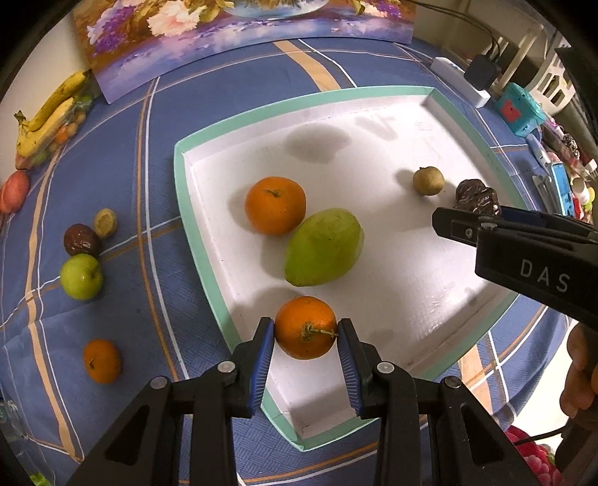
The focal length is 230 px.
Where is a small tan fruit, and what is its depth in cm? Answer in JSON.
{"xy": [428, 179], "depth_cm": 15.1}
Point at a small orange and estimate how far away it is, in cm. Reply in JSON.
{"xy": [275, 203], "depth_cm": 12.8}
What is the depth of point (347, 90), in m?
0.164
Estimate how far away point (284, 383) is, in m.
0.132
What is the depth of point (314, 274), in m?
0.121
